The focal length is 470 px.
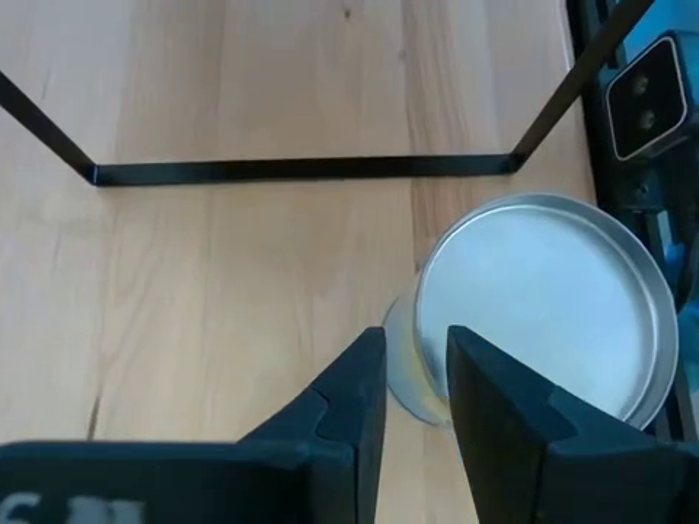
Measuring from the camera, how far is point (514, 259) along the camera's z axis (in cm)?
12.5

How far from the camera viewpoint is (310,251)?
0.222 metres

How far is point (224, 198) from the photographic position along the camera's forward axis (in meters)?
0.227

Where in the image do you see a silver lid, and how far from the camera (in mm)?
[539, 312], 122 mm

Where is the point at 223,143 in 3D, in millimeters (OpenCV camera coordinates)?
(-61, -58, 234)

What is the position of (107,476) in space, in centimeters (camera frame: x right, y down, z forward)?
(-1.9, 1.7, 3.6)

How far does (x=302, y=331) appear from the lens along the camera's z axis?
211mm

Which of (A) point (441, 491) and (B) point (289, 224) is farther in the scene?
(B) point (289, 224)

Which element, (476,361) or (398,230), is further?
(398,230)

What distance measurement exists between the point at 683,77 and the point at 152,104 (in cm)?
24.1

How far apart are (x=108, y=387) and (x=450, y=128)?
7.91 inches

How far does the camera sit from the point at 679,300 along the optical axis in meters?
0.211

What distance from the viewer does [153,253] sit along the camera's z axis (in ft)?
0.715

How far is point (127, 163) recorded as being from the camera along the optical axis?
228 mm

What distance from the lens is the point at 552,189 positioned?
23.6 cm

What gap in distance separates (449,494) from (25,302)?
201 millimetres

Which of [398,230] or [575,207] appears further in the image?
[398,230]

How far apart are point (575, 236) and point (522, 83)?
0.155m
